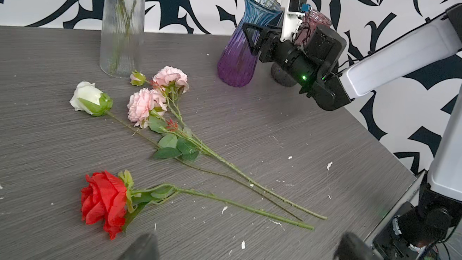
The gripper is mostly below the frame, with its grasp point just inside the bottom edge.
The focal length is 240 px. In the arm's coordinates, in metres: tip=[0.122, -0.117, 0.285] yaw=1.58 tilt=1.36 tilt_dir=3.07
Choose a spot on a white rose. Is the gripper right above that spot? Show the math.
White rose: pixel (89, 101)
Going straight down, the gripper lands: below the picture
Error right in the picture ≈ -0.200 m
Error up in the picture ≈ 0.292 m
Picture right, in the arm's axes = (cos(yaw), sin(yaw)) = (cos(1.58), sin(1.58)) = (-0.009, 1.000)
Picture up, in the arm's axes = (-sin(yaw), cos(yaw)) = (-1.000, -0.009)
Move = error right × picture right + error up × picture up = -0.200 × (-0.009, 1.000) + 0.292 × (-1.000, -0.009) = (-0.290, -0.203) m
Target = tip + move = (0.122, -0.117) + (-0.290, -0.203) = (-0.168, -0.320) m
Length of the move = √((-0.290)² + (-0.203)²) = 0.354 m
Lined up (within 0.02 m)? 0.354 ≥ 0.02, so no
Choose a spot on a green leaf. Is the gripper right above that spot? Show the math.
Green leaf: pixel (167, 152)
Going straight down, the gripper lands: below the picture
Error right in the picture ≈ -0.052 m
Error up in the picture ≈ 0.250 m
Picture right, in the arm's axes = (cos(yaw), sin(yaw)) = (cos(1.58), sin(1.58)) = (-0.009, 1.000)
Picture up, in the arm's axes = (-sin(yaw), cos(yaw)) = (-1.000, -0.009)
Move = error right × picture right + error up × picture up = -0.052 × (-0.009, 1.000) + 0.250 × (-1.000, -0.009) = (-0.250, -0.054) m
Target = tip + move = (0.122, -0.117) + (-0.250, -0.054) = (-0.128, -0.171) m
Length of the move = √((-0.250)² + (-0.054)²) = 0.256 m
Lined up (within 0.02 m)? 0.256 ≥ 0.02, so no
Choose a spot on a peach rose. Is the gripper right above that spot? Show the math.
Peach rose: pixel (146, 101)
Going straight down, the gripper lands: below the picture
Error right in the picture ≈ -0.112 m
Error up in the picture ≈ 0.312 m
Picture right, in the arm's axes = (cos(yaw), sin(yaw)) = (cos(1.58), sin(1.58)) = (-0.009, 1.000)
Picture up, in the arm's axes = (-sin(yaw), cos(yaw)) = (-1.000, -0.009)
Move = error right × picture right + error up × picture up = -0.112 × (-0.009, 1.000) + 0.312 × (-1.000, -0.009) = (-0.311, -0.115) m
Target = tip + move = (0.122, -0.117) + (-0.311, -0.115) = (-0.189, -0.232) m
Length of the move = √((-0.311)² + (-0.115)²) = 0.332 m
Lined up (within 0.02 m)? 0.332 ≥ 0.02, so no
